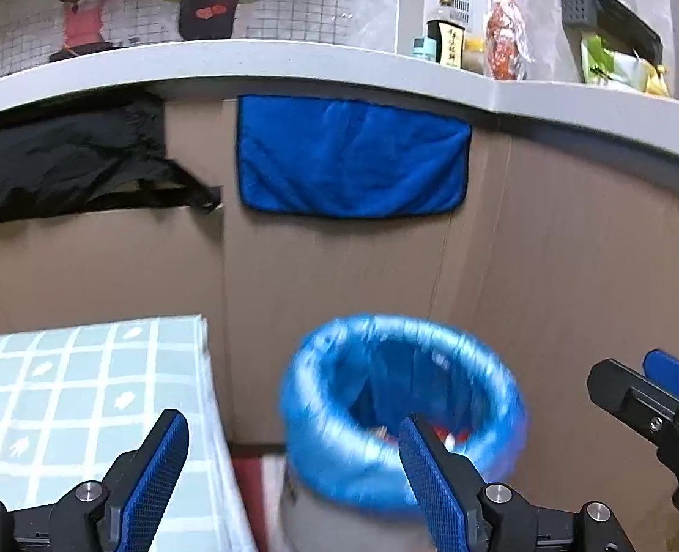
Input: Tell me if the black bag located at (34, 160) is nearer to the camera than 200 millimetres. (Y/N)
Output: N
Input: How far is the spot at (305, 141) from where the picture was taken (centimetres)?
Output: 49.2 centimetres
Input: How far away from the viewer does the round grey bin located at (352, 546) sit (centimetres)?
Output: 31.7 centimetres
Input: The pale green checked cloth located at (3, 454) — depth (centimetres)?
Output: 18.5 centimetres
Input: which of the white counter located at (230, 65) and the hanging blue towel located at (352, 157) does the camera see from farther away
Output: the hanging blue towel
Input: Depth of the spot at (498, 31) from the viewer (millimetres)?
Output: 630 millimetres
